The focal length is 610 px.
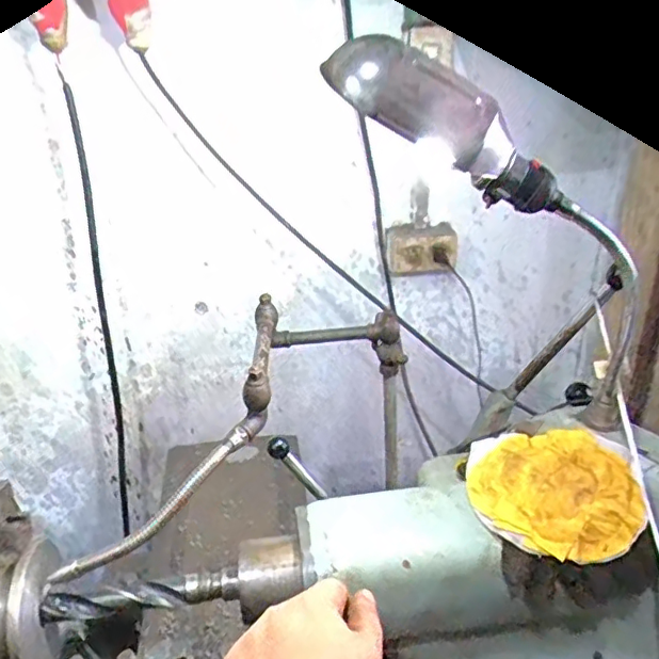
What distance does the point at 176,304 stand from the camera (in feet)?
3.69

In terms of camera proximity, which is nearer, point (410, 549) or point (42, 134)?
point (410, 549)

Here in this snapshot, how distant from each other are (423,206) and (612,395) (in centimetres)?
52.8

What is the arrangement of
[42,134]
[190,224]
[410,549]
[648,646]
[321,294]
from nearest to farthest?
1. [410,549]
2. [648,646]
3. [42,134]
4. [190,224]
5. [321,294]

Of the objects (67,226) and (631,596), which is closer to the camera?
(631,596)

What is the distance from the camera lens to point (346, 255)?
3.595 feet

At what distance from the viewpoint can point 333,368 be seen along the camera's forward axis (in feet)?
4.02

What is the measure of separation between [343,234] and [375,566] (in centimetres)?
63.9

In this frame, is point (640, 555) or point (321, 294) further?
point (321, 294)

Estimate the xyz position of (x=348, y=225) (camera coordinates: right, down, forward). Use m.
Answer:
(0.032, -0.181, 1.060)

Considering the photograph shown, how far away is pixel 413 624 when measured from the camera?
0.59 meters

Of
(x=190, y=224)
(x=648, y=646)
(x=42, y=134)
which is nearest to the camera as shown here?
(x=648, y=646)

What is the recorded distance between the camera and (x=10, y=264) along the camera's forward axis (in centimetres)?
105.4

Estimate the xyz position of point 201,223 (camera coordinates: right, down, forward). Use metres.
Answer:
(-0.226, -0.187, 1.073)

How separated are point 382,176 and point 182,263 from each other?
38.7cm

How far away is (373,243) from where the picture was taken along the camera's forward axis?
3.556ft

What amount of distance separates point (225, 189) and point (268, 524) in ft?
1.86

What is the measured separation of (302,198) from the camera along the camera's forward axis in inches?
40.80

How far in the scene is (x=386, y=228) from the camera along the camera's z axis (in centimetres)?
106.6

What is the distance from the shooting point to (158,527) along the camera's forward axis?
0.57m

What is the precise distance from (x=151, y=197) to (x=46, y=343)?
1.133 feet

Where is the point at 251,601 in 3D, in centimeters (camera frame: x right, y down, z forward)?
(-7.4, 25.8, 57.8)

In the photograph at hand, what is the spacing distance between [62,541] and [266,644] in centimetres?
109.7
